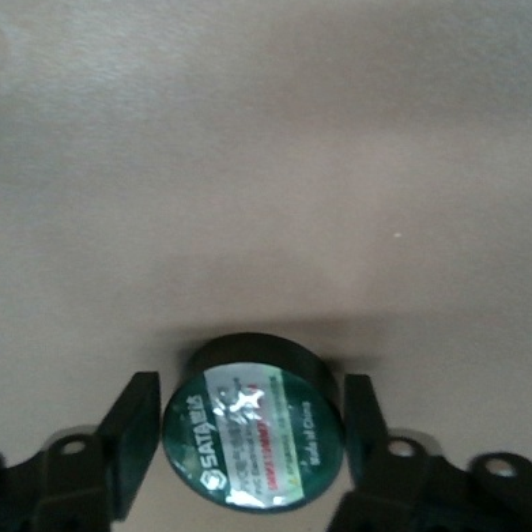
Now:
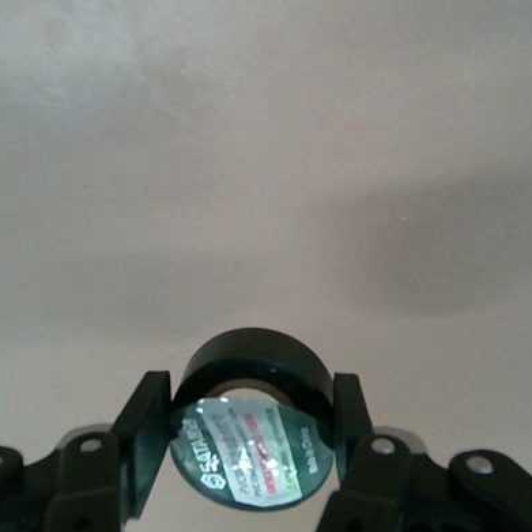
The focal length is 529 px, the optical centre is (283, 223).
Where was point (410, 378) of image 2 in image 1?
hidden
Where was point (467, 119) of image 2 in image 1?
[525, 57]
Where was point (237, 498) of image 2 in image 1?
moved
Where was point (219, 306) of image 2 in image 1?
[88, 369]
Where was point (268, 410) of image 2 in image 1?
moved
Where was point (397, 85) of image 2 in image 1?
out of view
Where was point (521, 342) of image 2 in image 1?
out of view
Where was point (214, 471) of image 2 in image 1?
moved
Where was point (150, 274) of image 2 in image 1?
out of view
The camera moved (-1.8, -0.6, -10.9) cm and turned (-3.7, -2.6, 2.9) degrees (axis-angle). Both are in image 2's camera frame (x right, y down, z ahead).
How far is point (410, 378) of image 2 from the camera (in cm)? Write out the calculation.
In image 1: hidden, so can't triangulate
Depth by eye ≈ 28.4 cm
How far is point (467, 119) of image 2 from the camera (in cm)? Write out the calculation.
In image 1: (525, 57)
Lens distortion: small
With the camera's turn undone = (525, 57) rotated by (3.7, 2.6, -2.9) degrees = (551, 1)
Shift in y = 1 - 119 = -118 px
Pixels from centre = 1 - 223 = -222 px
Depth = (focal length × move down - pixels from centre × move ahead) / shift = (529 × (-0.6) - (-222) × (-10.9)) / (-118) = (-317.4 - 2419.8) / (-118) = -2737.2 / (-118) = 23.2 cm
